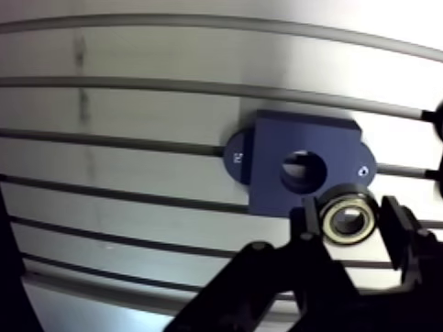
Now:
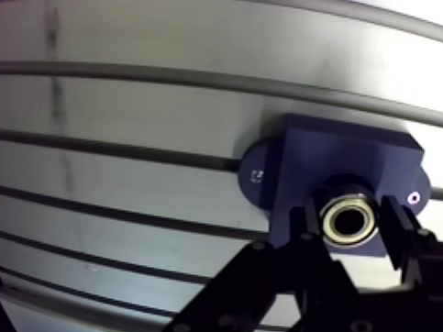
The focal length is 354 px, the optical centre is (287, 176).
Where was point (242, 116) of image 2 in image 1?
[226, 114]
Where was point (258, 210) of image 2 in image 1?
[240, 186]
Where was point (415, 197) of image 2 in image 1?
[365, 171]
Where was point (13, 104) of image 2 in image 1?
[46, 110]
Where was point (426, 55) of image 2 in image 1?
[362, 59]
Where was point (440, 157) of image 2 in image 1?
[384, 138]
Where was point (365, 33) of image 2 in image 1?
[314, 46]
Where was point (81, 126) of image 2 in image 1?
[103, 126]
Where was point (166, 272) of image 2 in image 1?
[171, 246]
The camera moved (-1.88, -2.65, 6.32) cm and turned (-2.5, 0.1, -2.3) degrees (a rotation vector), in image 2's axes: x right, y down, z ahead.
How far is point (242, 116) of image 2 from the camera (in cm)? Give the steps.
Same point in image 1: (226, 114)
Lens distortion: small
With the camera's turn undone = (226, 114) rotated by (2.5, -0.1, 2.3) degrees = (228, 95)
Disparity in y = 95 − 116 = -21 px
Pixels from centre = 95 − 176 = -81 px
Depth = (focal length × move down − pixels from centre × move ahead) ÷ disparity = (354 × (-2.65) − (-81) × 6.32) ÷ (-21) = (-938.1 − (-511.92)) ÷ (-21) = -426.18 ÷ (-21) = 20.3 cm
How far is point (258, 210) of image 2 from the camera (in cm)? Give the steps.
Same point in image 1: (240, 186)
Lens distortion: small
With the camera's turn undone = (240, 186) rotated by (2.5, -0.1, 2.3) degrees = (239, 169)
Disparity in y = 169 − 210 = -41 px
Pixels from centre = 169 − 176 = -7 px
Depth = (focal length × move down − pixels from centre × move ahead) ÷ disparity = (354 × (-2.65) − (-7) × 6.32) ÷ (-41) = (-938.1 − (-44.24)) ÷ (-41) = -893.86 ÷ (-41) = 21.8 cm
